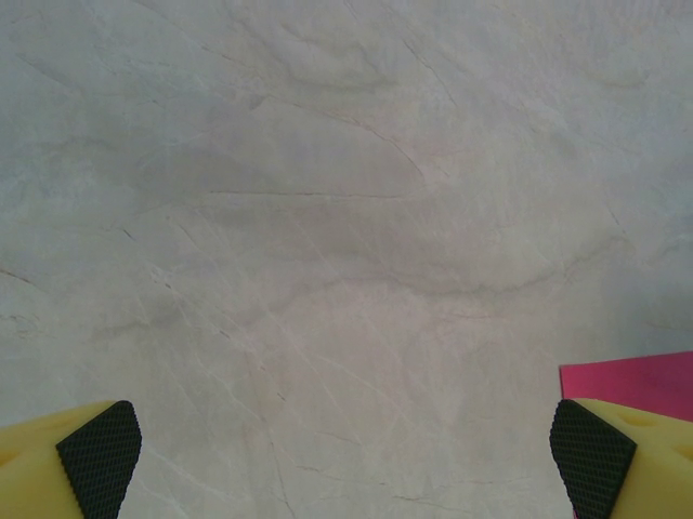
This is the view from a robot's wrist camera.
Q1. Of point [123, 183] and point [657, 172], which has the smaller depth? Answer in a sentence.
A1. Looking at point [123, 183] and point [657, 172], what sits nearer the lens is point [123, 183].

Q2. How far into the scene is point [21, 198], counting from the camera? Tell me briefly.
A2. Measured from the camera, point [21, 198] is 0.168 m away.

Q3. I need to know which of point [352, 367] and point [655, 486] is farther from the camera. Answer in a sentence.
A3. Comparing point [655, 486] and point [352, 367], the more distant object is point [352, 367].

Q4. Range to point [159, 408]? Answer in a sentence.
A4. The distance from the camera to point [159, 408] comes out to 0.176 m.

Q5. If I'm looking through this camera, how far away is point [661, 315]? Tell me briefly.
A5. The camera sees point [661, 315] at a depth of 0.305 m.

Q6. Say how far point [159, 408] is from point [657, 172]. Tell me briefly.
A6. The distance of point [159, 408] from point [657, 172] is about 0.378 m.

